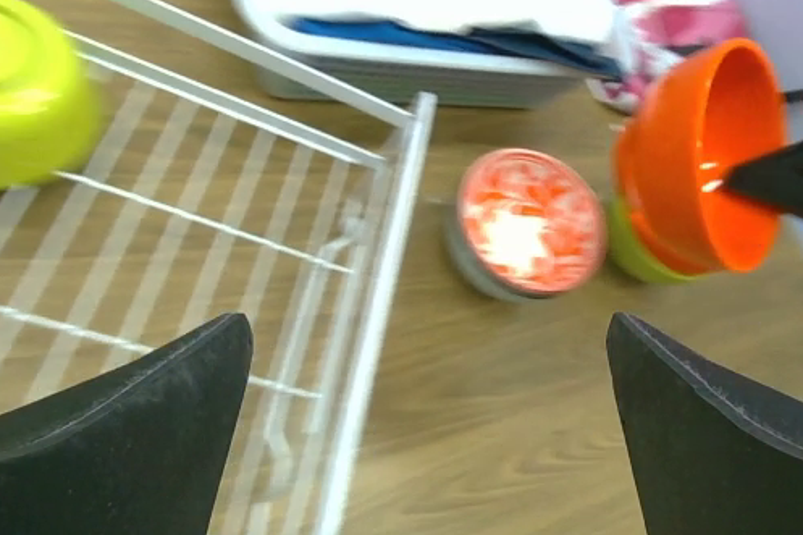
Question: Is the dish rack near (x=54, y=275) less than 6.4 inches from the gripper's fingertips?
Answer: no

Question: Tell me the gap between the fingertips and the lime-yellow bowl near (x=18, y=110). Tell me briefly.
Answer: Roughly 11 inches.

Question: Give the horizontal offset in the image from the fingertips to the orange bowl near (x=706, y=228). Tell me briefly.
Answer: About 5 inches right, I think.

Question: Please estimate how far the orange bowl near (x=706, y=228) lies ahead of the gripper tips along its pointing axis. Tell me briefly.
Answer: 4 inches more.

